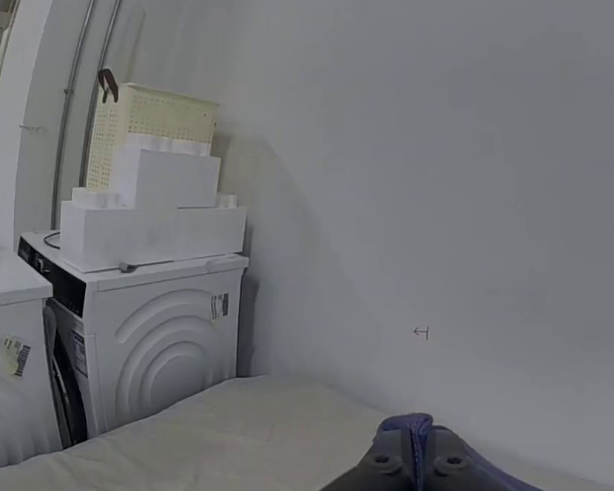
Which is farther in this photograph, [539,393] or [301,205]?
[301,205]

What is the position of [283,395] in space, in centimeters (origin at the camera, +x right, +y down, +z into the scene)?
(-8.1, 43.3, 117.9)

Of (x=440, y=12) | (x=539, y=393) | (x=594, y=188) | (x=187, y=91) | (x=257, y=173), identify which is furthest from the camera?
(x=187, y=91)

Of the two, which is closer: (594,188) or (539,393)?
(594,188)

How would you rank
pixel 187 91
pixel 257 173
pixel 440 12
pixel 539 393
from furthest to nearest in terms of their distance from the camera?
pixel 187 91 → pixel 257 173 → pixel 440 12 → pixel 539 393

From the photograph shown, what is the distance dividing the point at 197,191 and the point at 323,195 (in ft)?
1.28

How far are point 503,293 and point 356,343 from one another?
0.48m

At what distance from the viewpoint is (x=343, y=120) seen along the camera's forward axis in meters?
1.27

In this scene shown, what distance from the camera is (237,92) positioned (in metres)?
1.56

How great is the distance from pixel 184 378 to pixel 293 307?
430 mm

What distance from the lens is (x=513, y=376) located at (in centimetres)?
96.7

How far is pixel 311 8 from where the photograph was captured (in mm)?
1349

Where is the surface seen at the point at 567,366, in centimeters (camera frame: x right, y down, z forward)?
(63.8, 31.2, 87.9)

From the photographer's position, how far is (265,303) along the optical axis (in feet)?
4.88

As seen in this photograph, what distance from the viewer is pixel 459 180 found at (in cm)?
104.8

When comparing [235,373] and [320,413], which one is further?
[235,373]

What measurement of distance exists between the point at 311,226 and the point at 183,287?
1.466ft

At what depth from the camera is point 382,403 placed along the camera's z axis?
3.986 ft

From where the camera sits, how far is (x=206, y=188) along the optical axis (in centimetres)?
122.8

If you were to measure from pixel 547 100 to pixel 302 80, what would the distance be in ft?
2.63

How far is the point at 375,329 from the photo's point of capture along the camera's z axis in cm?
122.0

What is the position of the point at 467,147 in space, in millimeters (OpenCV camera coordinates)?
(414, -264, 1030)

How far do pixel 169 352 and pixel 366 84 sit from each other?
0.97 m
